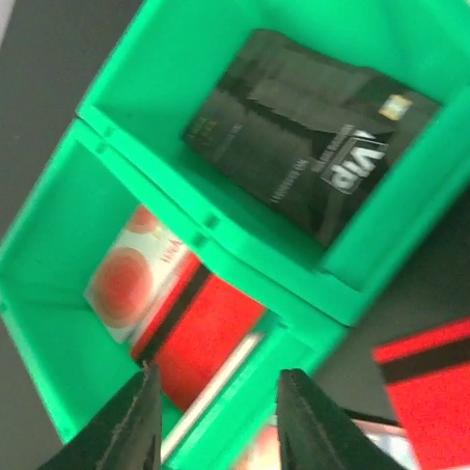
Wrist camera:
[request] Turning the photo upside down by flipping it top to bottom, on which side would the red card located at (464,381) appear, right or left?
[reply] right
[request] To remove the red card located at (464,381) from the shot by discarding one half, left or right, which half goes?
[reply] right
